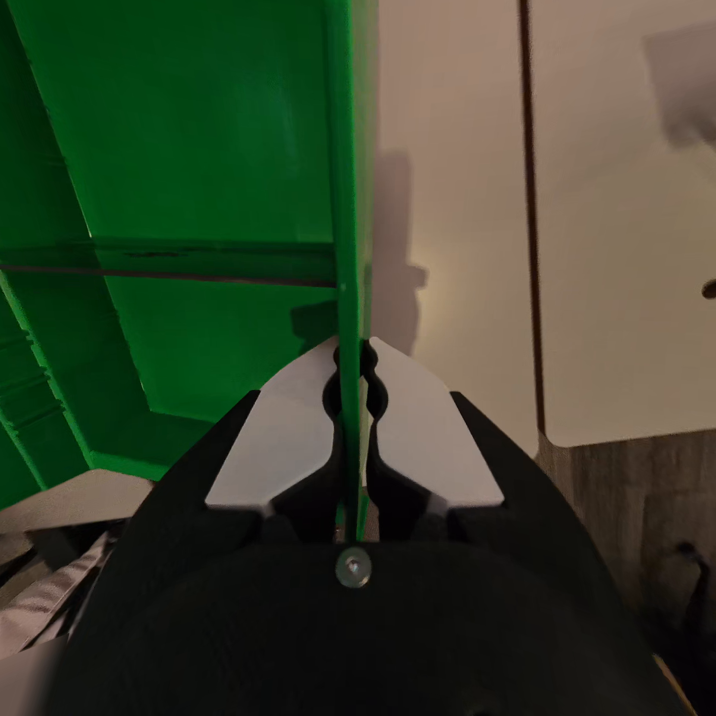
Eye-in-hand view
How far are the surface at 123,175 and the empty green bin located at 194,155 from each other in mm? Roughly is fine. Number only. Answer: 47
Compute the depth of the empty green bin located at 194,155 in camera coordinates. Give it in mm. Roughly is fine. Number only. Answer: 154
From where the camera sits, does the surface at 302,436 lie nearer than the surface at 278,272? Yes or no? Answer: yes
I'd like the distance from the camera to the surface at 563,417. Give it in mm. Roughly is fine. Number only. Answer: 357
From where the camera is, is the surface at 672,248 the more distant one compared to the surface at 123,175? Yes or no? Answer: yes
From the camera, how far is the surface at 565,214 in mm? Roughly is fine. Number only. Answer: 290
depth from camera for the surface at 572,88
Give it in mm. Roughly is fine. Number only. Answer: 259
